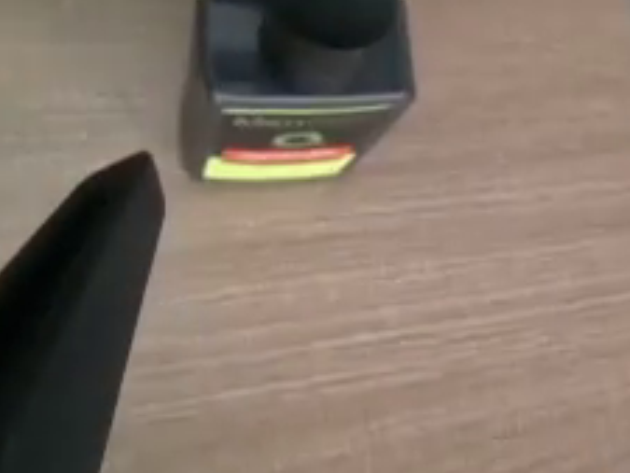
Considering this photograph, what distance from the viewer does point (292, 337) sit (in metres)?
0.353

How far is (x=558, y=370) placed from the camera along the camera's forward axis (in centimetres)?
37.1

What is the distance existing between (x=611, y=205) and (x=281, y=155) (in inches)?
6.43

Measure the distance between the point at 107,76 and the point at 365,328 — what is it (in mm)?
137

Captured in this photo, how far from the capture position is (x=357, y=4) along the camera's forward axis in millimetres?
257

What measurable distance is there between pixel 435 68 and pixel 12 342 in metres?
0.319

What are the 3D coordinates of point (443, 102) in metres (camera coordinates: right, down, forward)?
(0.056, -0.058, 0.387)

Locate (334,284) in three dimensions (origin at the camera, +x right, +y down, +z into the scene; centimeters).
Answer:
(0.9, 1.8, 36.1)

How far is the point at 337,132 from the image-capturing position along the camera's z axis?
29.6 cm

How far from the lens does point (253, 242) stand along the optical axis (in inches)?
14.08

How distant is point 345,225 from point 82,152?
0.334 feet

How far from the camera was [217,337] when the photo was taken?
347 mm

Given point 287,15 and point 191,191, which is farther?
point 191,191

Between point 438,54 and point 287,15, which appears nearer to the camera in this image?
point 287,15

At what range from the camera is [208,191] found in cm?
35.8

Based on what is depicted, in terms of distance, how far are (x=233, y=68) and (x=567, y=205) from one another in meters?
0.185

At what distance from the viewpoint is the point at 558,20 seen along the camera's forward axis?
0.408 m

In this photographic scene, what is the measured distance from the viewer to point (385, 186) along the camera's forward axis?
37.3 cm

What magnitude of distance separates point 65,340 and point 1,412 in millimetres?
12

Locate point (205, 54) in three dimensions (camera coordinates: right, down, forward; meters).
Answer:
(-0.029, -0.052, 0.262)
